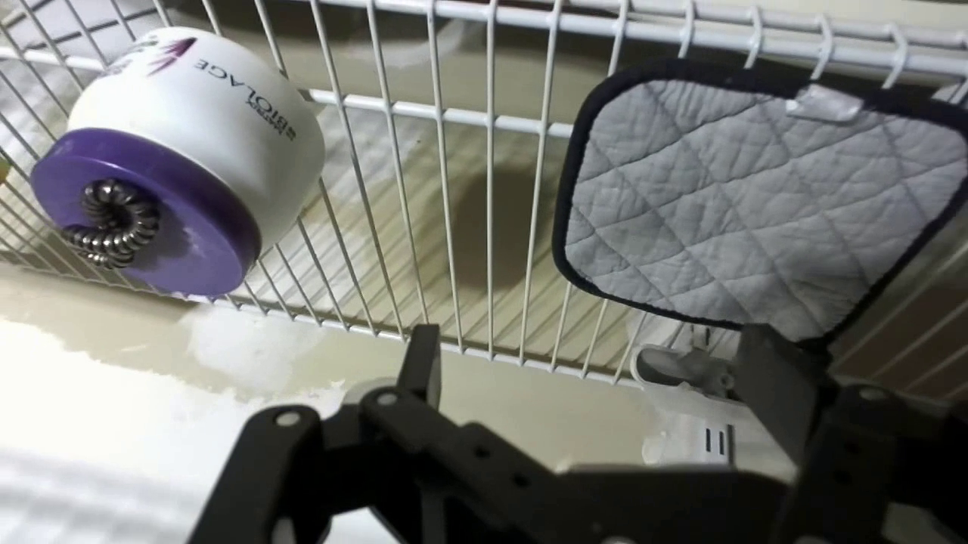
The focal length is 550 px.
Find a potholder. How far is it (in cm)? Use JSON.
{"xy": [756, 205], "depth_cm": 25.4}
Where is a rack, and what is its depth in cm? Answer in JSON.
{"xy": [491, 150], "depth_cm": 27.0}
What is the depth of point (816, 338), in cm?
31.7
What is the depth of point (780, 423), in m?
0.137
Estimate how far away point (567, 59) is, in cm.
23.3
